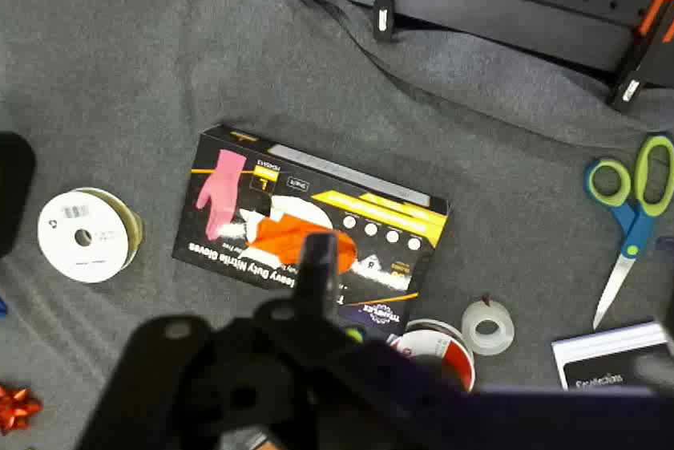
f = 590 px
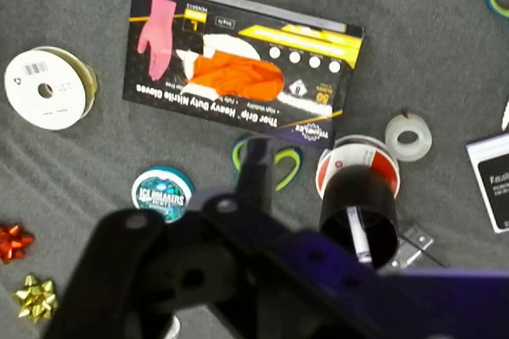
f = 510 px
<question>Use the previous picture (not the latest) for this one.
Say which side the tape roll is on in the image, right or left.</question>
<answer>right</answer>
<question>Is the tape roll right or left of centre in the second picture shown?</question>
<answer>right</answer>
